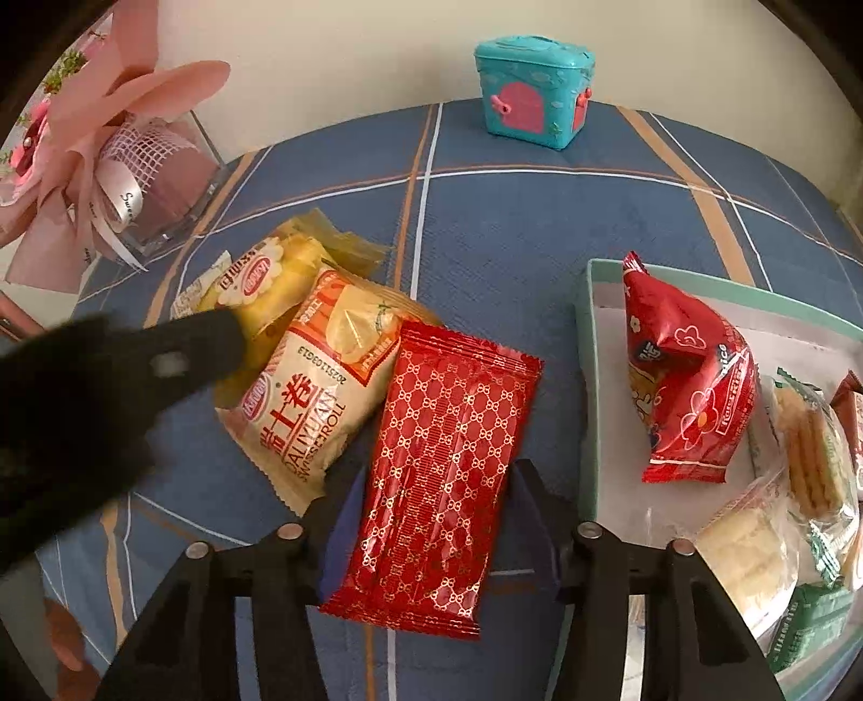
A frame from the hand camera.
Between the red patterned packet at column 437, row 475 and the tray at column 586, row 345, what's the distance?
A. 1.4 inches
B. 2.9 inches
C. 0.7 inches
B. 2.9 inches
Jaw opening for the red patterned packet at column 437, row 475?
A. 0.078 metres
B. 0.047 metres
B. 0.047 metres
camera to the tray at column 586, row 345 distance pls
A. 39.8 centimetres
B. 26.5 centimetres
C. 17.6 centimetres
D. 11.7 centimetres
D. 11.7 centimetres
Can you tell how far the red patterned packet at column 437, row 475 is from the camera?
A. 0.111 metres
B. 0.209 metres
A. 0.111 metres
